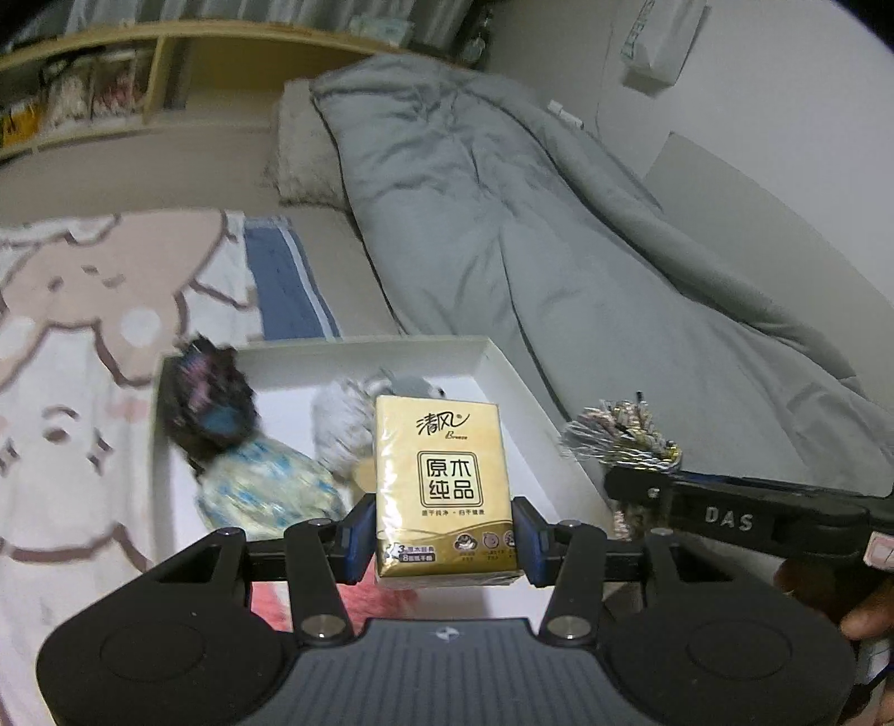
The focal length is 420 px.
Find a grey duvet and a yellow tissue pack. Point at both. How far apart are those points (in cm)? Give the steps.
Grey duvet: at (501, 223), depth ≈ 50.9 cm
Yellow tissue pack: at (442, 482), depth ≈ 14.1 cm
Difference across the image ≈ 27.9 cm
Depth difference = 50.9 − 14.1 = 36.8 cm
Total distance = √(difference across the image² + depth difference²) = √(27.9² + 36.8²) = 46.2 cm
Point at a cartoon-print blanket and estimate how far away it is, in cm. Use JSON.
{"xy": [98, 298], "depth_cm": 32.9}
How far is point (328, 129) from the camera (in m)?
0.654
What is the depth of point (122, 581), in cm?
19.0
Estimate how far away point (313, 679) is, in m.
0.047
